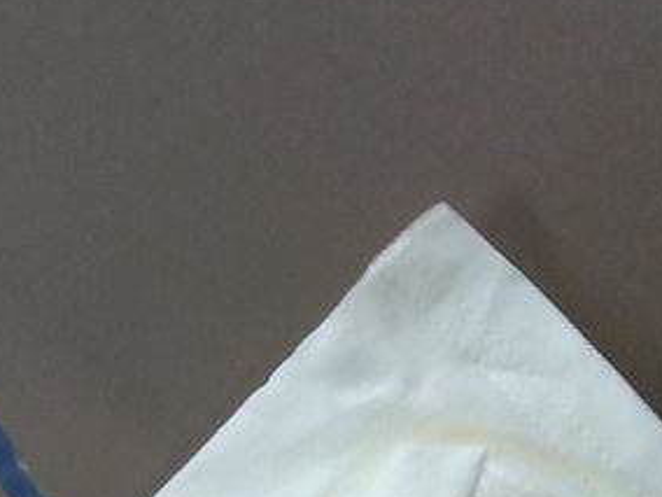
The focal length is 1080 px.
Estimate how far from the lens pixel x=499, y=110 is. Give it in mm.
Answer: 222mm from the camera.
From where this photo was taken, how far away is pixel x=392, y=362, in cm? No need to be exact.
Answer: I'd say 23cm.
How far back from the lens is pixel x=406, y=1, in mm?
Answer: I'd say 226mm.
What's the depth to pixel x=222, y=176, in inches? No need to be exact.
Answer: 10in.
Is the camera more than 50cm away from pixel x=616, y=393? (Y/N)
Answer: N
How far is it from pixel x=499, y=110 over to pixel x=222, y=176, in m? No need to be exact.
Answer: I'd say 0.07m.
